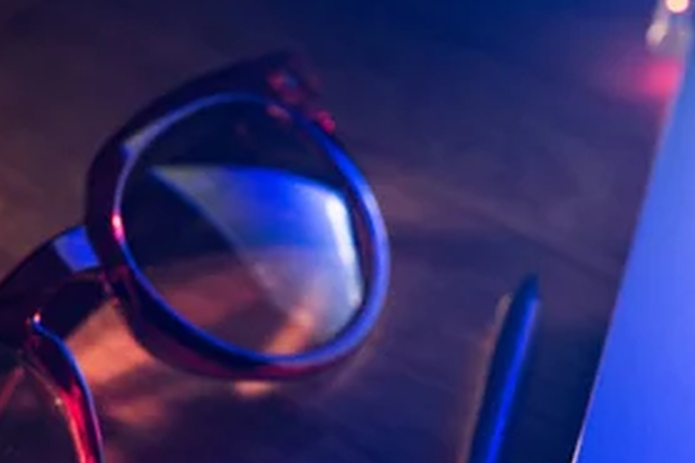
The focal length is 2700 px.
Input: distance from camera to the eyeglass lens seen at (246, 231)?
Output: Roughly 52.2 cm.
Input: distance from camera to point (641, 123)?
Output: Roughly 54.3 cm.
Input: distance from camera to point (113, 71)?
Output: Roughly 55.7 cm.
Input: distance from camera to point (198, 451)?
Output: Roughly 47.7 cm.
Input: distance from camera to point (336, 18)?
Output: Roughly 57.0 cm.
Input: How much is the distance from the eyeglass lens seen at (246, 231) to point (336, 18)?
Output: Estimated: 7.0 cm.
